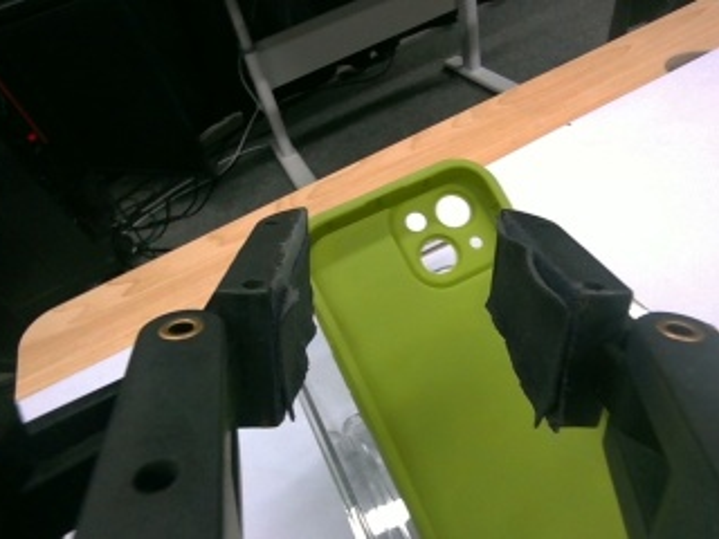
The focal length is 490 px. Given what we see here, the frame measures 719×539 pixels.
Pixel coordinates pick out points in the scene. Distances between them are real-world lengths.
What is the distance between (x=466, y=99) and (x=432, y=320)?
160.5 cm

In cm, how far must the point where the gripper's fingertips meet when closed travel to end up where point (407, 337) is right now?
5.4

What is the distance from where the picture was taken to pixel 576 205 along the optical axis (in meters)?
0.276

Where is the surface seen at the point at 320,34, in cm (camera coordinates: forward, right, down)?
(152.7, -12.2, -73.6)

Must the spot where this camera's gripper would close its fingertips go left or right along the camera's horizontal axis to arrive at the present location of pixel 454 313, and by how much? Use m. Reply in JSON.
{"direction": "right", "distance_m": 0.020}

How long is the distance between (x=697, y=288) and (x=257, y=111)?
1.670 metres

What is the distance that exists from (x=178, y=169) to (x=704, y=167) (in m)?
1.510

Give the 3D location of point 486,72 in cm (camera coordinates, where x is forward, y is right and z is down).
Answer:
(165.7, 43.6, -67.4)

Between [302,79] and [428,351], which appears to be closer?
[428,351]

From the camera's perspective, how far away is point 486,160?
1.159ft

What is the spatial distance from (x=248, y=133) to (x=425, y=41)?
0.865m

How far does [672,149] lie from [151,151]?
150.6 centimetres

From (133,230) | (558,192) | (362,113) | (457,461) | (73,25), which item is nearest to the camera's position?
(457,461)

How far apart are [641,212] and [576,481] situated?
0.564ft

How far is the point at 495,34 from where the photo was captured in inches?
75.61

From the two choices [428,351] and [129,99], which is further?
[129,99]

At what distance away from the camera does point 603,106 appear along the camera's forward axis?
0.340m

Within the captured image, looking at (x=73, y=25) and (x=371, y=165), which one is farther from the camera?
(x=73, y=25)

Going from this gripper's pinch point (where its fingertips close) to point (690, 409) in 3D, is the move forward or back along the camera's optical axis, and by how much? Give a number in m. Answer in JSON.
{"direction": "back", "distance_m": 0.054}

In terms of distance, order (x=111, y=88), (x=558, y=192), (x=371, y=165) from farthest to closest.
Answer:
1. (x=111, y=88)
2. (x=371, y=165)
3. (x=558, y=192)

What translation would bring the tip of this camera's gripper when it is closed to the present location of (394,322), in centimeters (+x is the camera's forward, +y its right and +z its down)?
(5.1, -0.1, 1.6)

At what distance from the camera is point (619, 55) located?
0.416 metres

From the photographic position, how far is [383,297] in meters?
0.164

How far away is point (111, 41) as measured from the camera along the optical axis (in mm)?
1297

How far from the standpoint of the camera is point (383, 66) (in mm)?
1952

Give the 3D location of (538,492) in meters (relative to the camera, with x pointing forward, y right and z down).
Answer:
(0.149, 0.055, 0.069)

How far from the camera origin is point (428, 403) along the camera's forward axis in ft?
0.510
